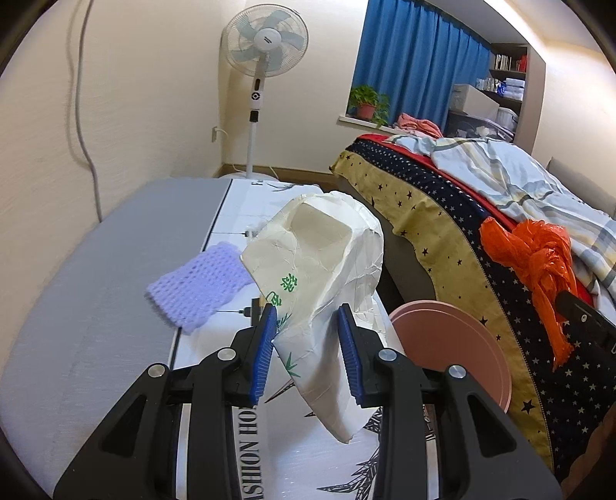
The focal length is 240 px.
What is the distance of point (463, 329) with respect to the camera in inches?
13.45

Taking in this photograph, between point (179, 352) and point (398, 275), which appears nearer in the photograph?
point (179, 352)

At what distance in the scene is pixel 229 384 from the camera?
65 mm

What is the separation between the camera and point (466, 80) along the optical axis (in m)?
1.66

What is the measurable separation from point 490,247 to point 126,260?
17.29 inches

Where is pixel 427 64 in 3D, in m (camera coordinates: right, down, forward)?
(1.181, -1.853, 1.566)

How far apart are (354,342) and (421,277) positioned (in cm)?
50.6

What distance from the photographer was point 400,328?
1.143 ft

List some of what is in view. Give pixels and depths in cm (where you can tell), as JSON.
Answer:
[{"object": "standing fan", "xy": [266, 50], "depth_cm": 83.1}, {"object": "pink bin", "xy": [454, 342], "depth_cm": 35.1}, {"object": "orange bag", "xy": [535, 262]}, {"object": "low table", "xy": [89, 308]}, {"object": "purple knitted cloth", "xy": [200, 285], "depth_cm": 25.2}, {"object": "crumpled white paper wrapper", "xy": [323, 269], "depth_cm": 11.8}]

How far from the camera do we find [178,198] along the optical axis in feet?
1.46

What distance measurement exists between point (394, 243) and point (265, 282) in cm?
59.5

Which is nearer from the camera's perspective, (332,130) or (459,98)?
(332,130)

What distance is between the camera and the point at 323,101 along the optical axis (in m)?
1.30

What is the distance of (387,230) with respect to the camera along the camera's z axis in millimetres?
702

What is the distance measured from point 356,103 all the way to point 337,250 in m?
1.85

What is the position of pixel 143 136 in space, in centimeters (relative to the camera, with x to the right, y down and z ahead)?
(-40.1, -27.8, 42.2)

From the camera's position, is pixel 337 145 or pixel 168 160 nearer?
pixel 168 160

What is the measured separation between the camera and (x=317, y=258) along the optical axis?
0.12 meters
